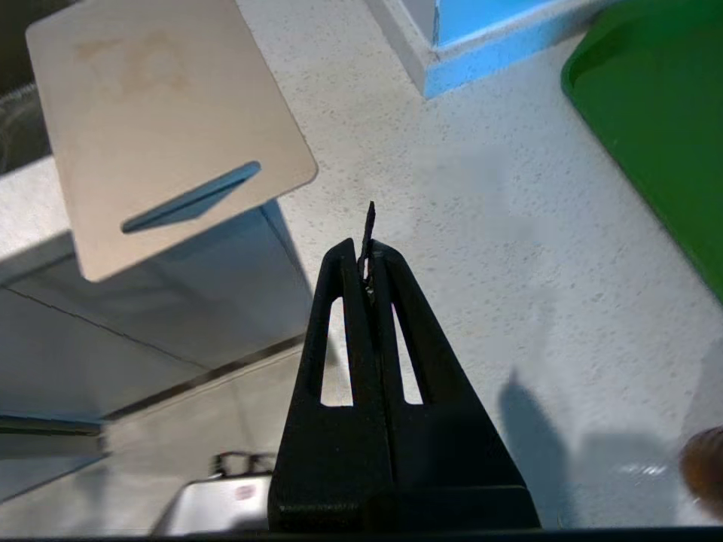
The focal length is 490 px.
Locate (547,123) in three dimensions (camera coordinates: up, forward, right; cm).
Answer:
(13.7, 46.5, 17.1)

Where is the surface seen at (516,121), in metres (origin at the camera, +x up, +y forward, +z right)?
(0.140, 0.468, 0.143)

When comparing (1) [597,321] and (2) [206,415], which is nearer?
(1) [597,321]

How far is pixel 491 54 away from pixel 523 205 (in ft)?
0.490

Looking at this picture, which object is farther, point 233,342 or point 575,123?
point 233,342

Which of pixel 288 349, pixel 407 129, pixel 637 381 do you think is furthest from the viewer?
pixel 288 349

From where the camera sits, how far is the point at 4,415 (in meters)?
0.883

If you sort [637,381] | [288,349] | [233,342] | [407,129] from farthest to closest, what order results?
[288,349]
[233,342]
[407,129]
[637,381]

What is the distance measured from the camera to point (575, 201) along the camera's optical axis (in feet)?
1.429

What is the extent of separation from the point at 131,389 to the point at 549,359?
3.074 ft

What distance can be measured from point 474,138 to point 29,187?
45.6 centimetres

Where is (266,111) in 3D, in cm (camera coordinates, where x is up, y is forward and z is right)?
(16.4, 49.3, -9.9)

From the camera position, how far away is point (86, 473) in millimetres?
1171

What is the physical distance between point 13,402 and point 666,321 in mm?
995

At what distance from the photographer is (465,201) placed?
0.444 m

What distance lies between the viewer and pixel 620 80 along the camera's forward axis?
1.558ft

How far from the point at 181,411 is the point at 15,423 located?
15.05 inches

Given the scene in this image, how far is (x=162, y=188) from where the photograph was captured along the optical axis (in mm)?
469

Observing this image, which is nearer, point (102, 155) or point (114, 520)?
point (102, 155)

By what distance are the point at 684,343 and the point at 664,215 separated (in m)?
0.103

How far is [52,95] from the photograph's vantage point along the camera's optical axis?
1.710ft

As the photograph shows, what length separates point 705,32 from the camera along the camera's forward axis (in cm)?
48.6

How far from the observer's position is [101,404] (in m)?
1.037
